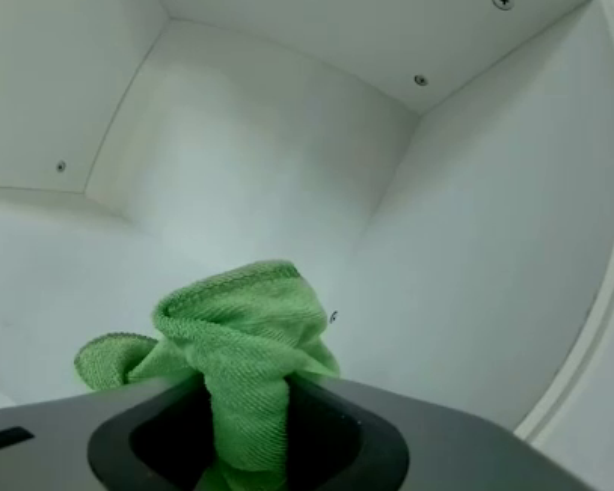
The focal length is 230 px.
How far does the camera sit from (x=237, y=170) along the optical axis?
0.267 meters

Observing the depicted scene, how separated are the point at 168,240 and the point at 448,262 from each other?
0.986 feet

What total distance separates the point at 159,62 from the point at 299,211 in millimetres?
300

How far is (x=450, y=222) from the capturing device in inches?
6.22

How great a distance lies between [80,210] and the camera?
0.194 metres

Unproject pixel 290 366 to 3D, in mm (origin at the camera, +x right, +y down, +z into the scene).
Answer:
(-5, 51, 89)

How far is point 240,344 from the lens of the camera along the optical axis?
0.079m

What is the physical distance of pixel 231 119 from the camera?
0.259 m

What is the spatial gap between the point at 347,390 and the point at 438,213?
15.6cm

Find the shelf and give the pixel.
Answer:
[14,277]

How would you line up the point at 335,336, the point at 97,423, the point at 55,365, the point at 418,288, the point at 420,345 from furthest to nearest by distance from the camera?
the point at 335,336, the point at 418,288, the point at 420,345, the point at 55,365, the point at 97,423

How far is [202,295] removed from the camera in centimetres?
8.5

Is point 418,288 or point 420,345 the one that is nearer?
point 420,345

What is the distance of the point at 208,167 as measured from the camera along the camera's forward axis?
26.3cm

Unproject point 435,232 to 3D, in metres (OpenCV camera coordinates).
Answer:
(0.097, -0.010, 0.169)

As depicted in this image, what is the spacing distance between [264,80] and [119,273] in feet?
0.925

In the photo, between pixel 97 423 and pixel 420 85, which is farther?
pixel 420 85

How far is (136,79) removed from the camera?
0.230 meters
